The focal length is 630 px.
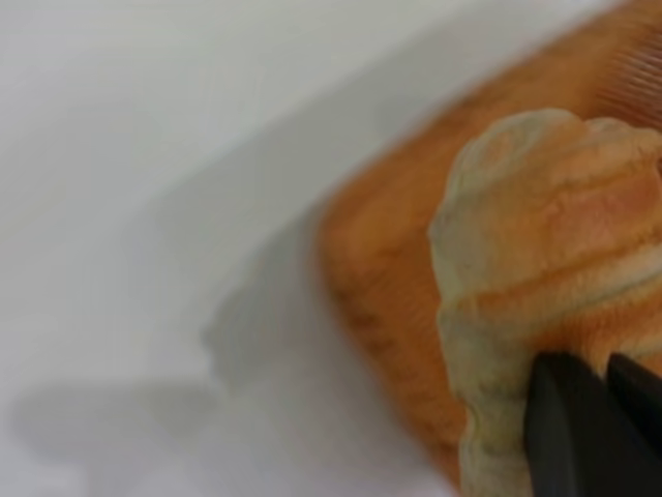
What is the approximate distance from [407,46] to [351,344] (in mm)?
202

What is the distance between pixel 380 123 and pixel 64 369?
0.228m

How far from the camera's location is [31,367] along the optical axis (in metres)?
0.311

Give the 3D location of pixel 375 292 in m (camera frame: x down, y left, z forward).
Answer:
(0.020, -0.021, 0.353)

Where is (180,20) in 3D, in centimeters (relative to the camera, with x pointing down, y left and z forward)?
(-14.1, 9.4, 38.2)

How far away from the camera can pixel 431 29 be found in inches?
16.82

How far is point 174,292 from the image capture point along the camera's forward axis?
0.338 metres

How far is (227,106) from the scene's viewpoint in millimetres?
375

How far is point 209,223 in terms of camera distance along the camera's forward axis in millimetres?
353

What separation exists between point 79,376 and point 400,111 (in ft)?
0.797

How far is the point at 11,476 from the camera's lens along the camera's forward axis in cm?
29.7

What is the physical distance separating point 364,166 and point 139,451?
203 millimetres

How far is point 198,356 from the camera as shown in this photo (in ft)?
1.089

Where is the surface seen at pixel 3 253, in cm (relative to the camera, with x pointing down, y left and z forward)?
(-0.2, 16.9, 32.3)

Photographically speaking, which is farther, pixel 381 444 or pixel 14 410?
pixel 381 444

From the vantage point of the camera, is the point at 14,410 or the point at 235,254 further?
the point at 235,254

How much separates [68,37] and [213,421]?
0.752 ft

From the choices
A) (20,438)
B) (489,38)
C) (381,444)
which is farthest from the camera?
(489,38)

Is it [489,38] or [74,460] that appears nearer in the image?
[74,460]

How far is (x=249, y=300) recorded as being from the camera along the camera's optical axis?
0.346 metres

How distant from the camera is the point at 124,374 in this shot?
0.321 meters

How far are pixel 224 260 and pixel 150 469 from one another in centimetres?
11.2

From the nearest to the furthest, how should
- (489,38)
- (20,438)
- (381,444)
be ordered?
(20,438) < (381,444) < (489,38)
